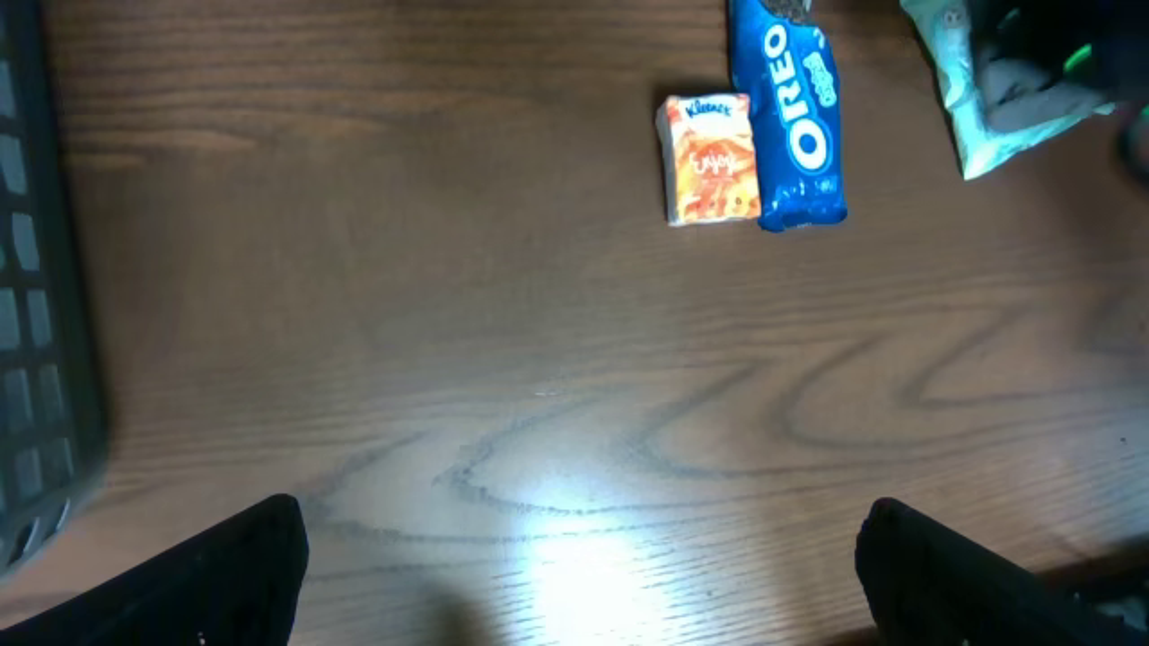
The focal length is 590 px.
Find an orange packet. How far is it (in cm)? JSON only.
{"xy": [704, 122], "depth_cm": 33.5}
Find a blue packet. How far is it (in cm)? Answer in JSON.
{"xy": [783, 65], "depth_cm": 34.1}
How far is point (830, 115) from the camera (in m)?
0.34
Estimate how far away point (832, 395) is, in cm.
38.8
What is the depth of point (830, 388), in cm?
38.8
